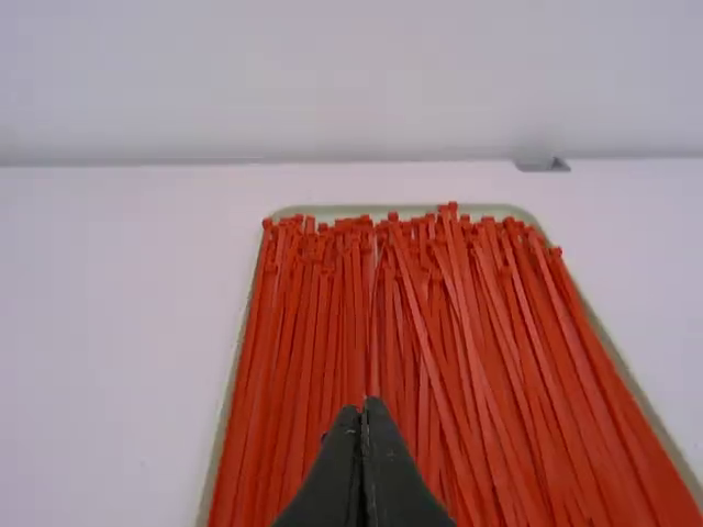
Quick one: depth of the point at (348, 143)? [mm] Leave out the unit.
541
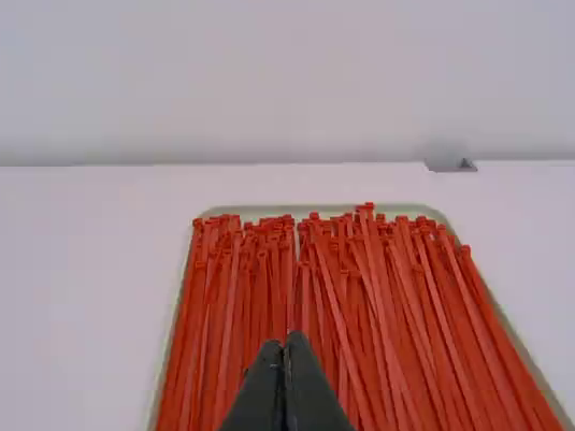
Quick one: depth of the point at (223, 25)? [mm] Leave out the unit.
487
